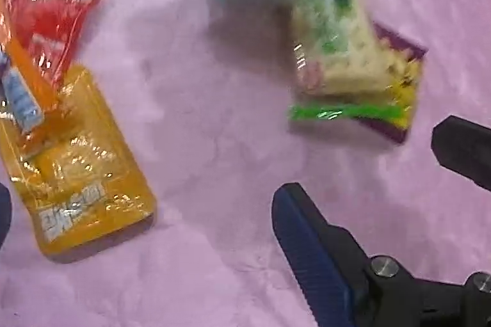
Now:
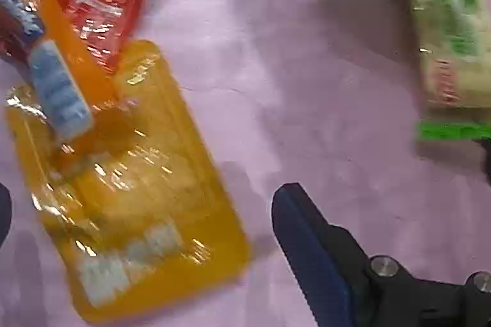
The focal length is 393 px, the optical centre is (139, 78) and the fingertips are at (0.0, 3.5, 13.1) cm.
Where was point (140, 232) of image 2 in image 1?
[79, 190]
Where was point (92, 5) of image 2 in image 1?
[44, 42]
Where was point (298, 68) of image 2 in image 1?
[192, 76]
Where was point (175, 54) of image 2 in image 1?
[101, 72]
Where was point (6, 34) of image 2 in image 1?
out of view
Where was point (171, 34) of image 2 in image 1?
[98, 59]
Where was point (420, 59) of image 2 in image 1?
[294, 60]
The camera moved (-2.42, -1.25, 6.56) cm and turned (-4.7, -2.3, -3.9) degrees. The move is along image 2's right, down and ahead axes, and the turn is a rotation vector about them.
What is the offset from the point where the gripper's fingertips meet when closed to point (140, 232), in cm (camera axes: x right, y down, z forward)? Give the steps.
Match in image 1: (79, 190)
Lens distortion: small
Corrected for the turn = (79, 190) rotated by (4.7, 2.3, 3.9) degrees = (90, 152)
Shift in y = 152 - 232 = -80 px
Pixels from centre = 152 - 78 = 74 px
Depth = (focal length * move down - pixels from centre * move ahead) / shift = (393 * (-1.25) - 74 * 6.56) / (-80) = (-491.25 - 485.44) / (-80) = -976.69 / (-80) = 12.2 cm
Right of the camera ~ 0.0 cm
Down from the camera ~ 5.0 cm
From the fingertips = (right, down, depth) - fingertips = (0.0, 5.0, 12.2) - (0.0, 3.5, 13.1) = (0.0, 1.5, -0.9) cm
Would the fingertips close on that exact spot? maybe
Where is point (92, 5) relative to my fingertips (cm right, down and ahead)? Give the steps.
Match in image 1: (44, 42)
Lens distortion: too large to triangulate
Estimated depth ~ 14.4 cm
Right of the camera = (x - centre x) * depth / focal length = (92 - 139) * 14.4 / 393 = -1.7 cm
Down from the camera = (y - centre y) * depth / focal length = (5 - 78) * 14.4 / 393 = -2.7 cm
From the fingertips = (right, down, depth) - fingertips = (-1.7, -2.7, 14.4) - (0.0, 3.5, 13.1) = (-1.7, -6.2, 1.3) cm
Would the fingertips close on that exact spot? no
